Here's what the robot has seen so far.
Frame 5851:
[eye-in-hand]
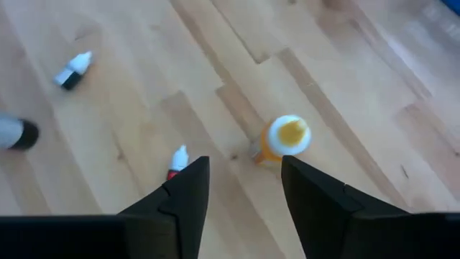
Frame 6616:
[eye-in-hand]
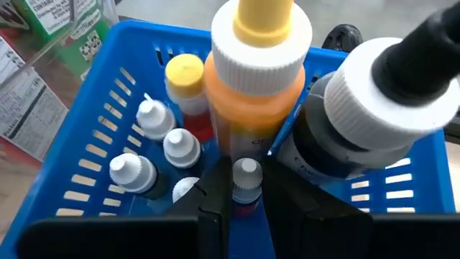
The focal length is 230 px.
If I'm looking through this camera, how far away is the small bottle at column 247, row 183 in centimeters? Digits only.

9.5

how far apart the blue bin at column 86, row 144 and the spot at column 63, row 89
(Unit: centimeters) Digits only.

5.6

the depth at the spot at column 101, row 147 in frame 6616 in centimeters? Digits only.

11.8

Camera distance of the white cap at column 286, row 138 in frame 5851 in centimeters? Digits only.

14.9

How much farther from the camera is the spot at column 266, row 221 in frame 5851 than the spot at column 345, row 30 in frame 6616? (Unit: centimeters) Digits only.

5.5

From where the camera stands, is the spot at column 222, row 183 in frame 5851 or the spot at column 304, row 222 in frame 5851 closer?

spot at column 304, row 222 in frame 5851

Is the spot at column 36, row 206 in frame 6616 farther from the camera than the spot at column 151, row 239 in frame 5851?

Yes.

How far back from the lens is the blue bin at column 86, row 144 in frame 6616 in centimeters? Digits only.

11.0

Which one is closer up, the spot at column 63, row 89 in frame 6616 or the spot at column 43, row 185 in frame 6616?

spot at column 43, row 185 in frame 6616

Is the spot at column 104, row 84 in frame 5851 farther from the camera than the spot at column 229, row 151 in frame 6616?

Yes.

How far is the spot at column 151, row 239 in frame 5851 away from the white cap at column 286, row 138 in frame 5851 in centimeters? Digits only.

11.7

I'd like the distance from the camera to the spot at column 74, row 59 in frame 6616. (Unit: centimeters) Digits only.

14.3

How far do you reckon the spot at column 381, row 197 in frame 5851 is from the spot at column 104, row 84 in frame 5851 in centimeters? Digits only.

32.2

